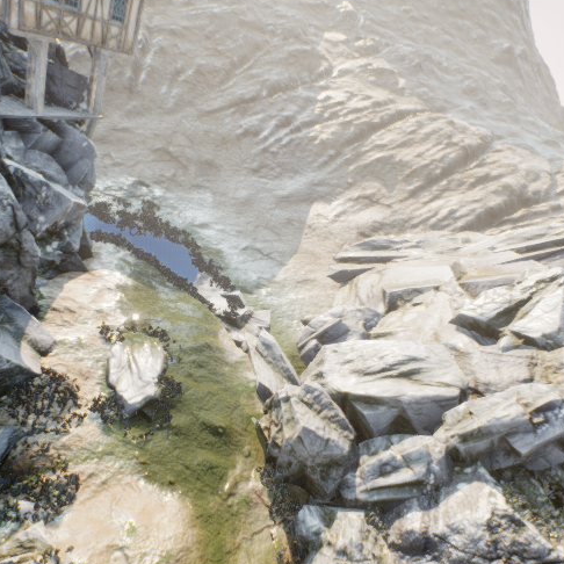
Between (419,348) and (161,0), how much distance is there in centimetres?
5048

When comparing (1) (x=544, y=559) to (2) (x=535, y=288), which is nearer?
(1) (x=544, y=559)

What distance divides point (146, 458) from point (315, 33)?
61217 millimetres

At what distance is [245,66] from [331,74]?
12321 millimetres

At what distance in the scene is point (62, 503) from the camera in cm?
853

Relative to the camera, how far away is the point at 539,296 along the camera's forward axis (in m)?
17.7

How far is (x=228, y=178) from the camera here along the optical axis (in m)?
33.3

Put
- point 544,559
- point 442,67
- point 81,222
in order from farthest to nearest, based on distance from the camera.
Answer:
point 442,67
point 81,222
point 544,559

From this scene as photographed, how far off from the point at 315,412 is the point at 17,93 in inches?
731

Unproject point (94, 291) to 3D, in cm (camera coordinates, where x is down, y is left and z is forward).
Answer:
(46, 835, 1584)

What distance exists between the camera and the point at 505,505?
36.1 ft

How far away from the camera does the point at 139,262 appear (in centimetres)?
2051

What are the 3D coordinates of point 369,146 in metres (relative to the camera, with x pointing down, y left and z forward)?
(-13.90, -8.87, 40.04)

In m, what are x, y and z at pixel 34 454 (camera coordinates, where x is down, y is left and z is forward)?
(4.57, 6.58, 9.14)

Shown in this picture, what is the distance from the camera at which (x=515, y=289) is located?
18601mm

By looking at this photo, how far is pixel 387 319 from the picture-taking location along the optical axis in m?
21.4

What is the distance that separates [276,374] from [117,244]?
39.7 ft

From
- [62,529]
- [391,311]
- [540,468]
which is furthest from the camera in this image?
[391,311]

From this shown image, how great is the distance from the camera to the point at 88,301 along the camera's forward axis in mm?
15139

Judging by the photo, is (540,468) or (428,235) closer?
(540,468)

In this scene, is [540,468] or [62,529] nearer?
[62,529]

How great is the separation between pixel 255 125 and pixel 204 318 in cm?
2567

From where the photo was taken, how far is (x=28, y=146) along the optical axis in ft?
51.2
